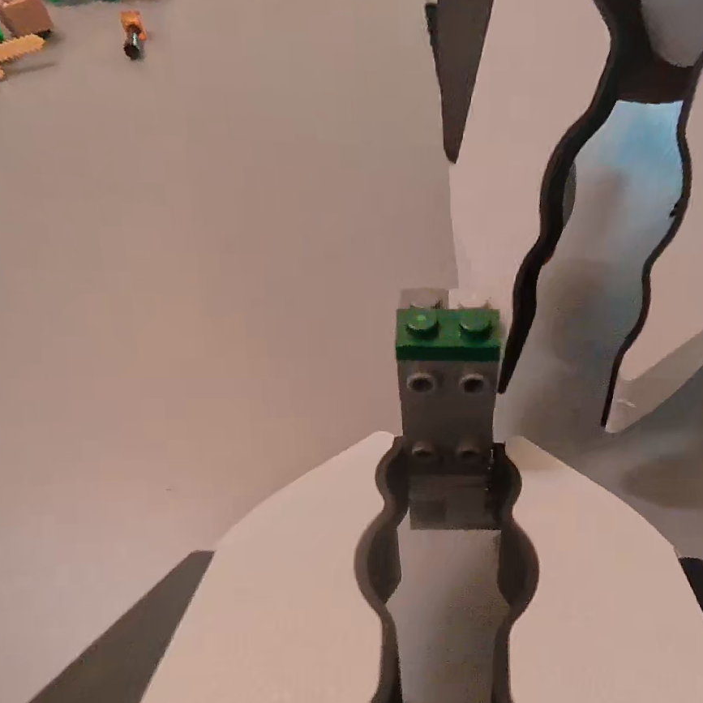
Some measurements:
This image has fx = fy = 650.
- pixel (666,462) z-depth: 6.9 in.
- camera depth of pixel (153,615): 3.2 in.
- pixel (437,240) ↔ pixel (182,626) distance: 7.4 in.
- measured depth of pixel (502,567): 3.9 in.
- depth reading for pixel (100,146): 11.7 in.
